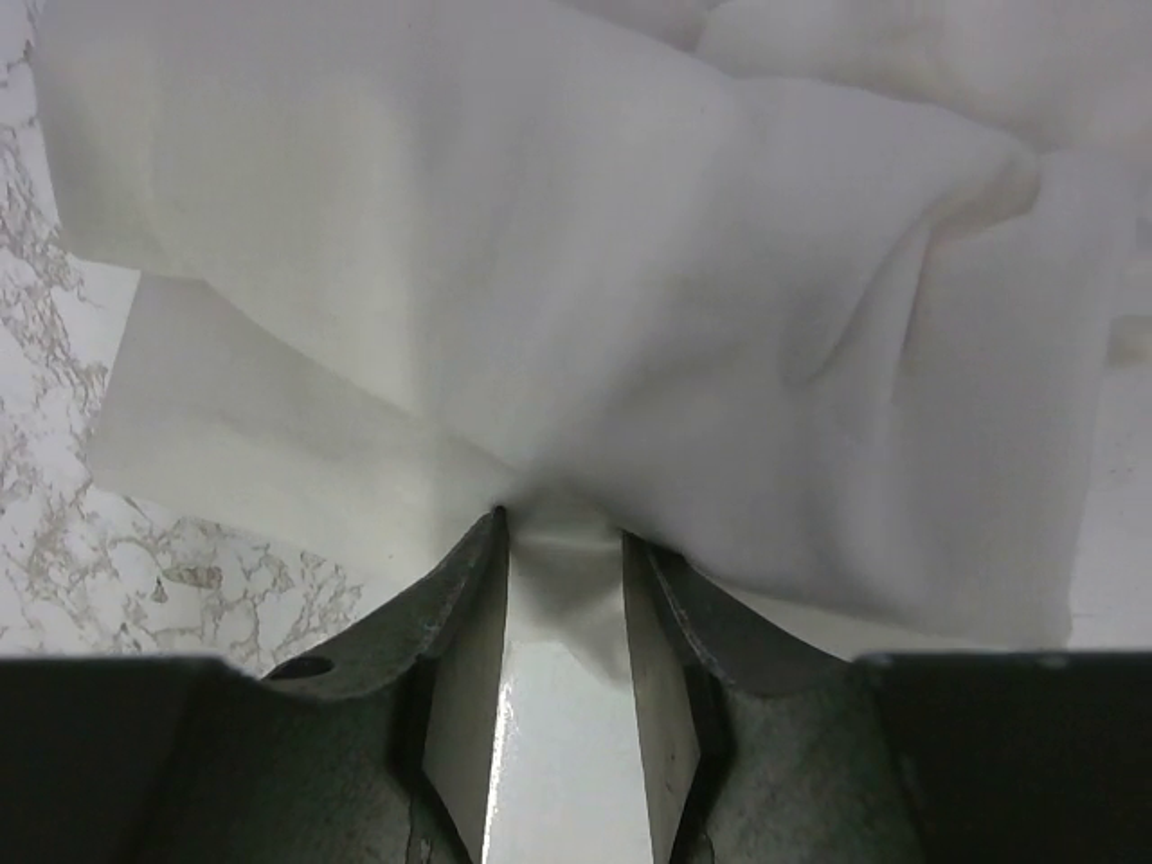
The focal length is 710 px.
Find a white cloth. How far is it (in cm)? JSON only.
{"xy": [789, 319], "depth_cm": 10.5}
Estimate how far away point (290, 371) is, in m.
0.156
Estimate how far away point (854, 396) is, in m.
0.107
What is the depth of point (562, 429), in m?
0.115
